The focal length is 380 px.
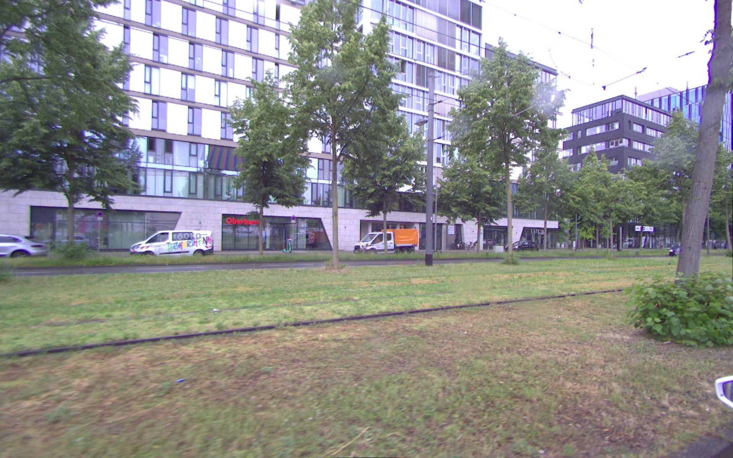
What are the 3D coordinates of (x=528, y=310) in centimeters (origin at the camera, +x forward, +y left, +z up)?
(707, -298, -143)

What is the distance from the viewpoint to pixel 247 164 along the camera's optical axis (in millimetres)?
21810

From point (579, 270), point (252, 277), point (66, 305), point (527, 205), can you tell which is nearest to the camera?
point (66, 305)

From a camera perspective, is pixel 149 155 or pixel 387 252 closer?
pixel 387 252

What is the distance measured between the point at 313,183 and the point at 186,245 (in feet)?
63.0

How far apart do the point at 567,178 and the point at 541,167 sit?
2.83 meters

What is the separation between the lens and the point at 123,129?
69.6 feet

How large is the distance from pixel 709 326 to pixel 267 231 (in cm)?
3741

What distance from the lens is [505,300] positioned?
809 centimetres

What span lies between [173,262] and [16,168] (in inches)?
323

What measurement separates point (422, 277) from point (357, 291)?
3.70m

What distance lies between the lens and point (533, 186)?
131ft

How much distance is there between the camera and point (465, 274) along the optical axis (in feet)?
42.0

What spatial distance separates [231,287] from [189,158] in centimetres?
3061

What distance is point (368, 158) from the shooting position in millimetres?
16470

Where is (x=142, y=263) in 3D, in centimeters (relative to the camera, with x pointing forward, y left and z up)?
(2043, 1232, -166)

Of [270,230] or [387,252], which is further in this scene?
[270,230]

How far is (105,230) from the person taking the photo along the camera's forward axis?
3189cm

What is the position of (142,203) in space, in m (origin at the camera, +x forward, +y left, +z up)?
(32.88, 19.81, 2.36)

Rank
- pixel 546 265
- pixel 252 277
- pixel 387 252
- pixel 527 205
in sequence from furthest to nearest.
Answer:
1. pixel 527 205
2. pixel 387 252
3. pixel 546 265
4. pixel 252 277

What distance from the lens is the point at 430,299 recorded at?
7824mm

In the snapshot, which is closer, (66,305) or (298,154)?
(66,305)

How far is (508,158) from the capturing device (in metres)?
22.2
